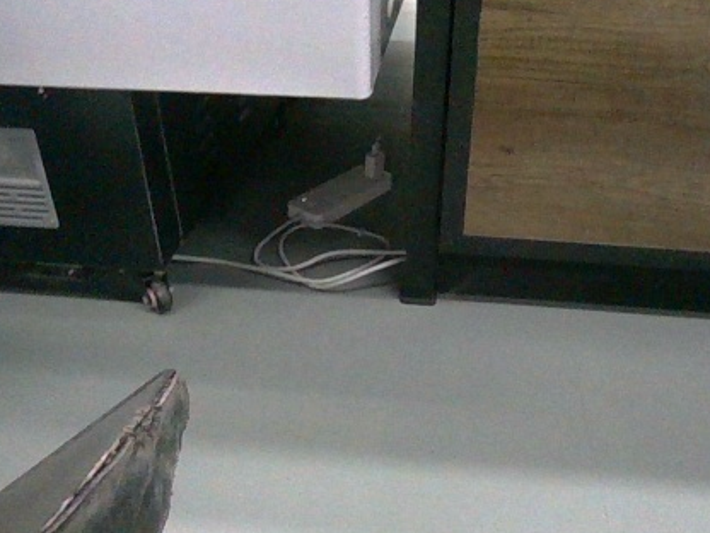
Q1. what is distance of the caster seen at (156, 292) to the camera
Answer in a sentence.
A1. The distance between the lens and the caster seen at (156, 292) is 98.1 cm.

Q2. The spot at (507, 48) and the spot at (174, 412): which is further from the camera? Answer in a sentence.
A2. Depth comparison of the spot at (507, 48) and the spot at (174, 412): the farther is the spot at (507, 48).

Q3. Which is farther out, the spot at (140, 521) or the spot at (628, 96)? Answer in a sentence.
A3. Measured from the camera, the farther of the spot at (140, 521) and the spot at (628, 96) is the spot at (628, 96).

